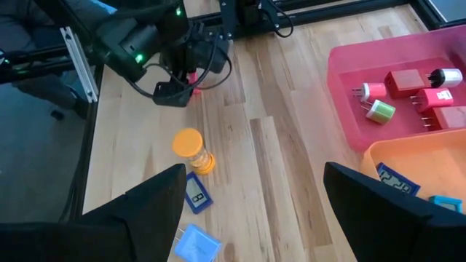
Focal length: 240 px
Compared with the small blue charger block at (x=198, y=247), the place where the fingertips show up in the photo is higher.
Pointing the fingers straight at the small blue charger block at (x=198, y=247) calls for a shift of 2.6 inches to the left and 8.7 inches down.
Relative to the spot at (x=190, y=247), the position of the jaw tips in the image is higher.
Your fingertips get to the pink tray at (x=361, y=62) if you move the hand 9.0 inches to the right, 0.9 inches up and 14.8 inches forward.
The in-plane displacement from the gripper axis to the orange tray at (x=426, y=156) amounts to 11.7 inches to the right and 4.6 inches down.
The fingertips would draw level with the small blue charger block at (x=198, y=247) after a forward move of 6.3 inches.
